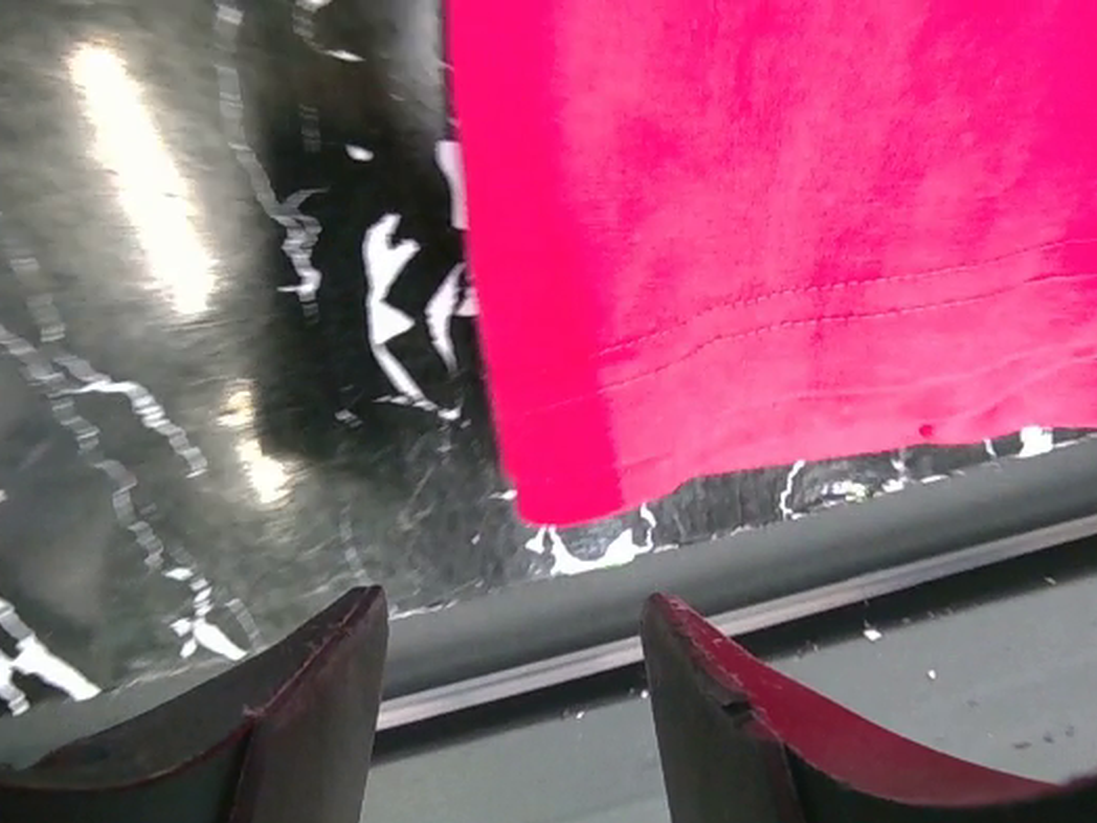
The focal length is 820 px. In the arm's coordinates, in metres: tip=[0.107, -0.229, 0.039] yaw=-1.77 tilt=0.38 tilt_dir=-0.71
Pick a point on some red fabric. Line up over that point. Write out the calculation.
Red fabric: at (779, 231)
Spot straight below the gripper: (488, 527)
Offset right in the image ~ 0.053 m
Offset up in the image ~ 0.062 m
Image right, in the arm's axes = (cos(yaw), sin(yaw)) = (cos(-1.77), sin(-1.77)) = (-0.198, -0.980)
Image up, in the arm's axes = (-sin(yaw), cos(yaw)) = (0.980, -0.198)
Move = offset right * image right + offset up * image up = 0.053 * (-0.198, -0.980) + 0.062 * (0.980, -0.198) = (0.050, -0.064) m
Target = tip + move = (0.107, -0.229) + (0.050, -0.064) = (0.157, -0.293) m
Length of the move = sqrt(0.050**2 + (-0.064)**2) = 0.081 m
Already lined up (within 0.02 m)? 0.081 >= 0.02, so no
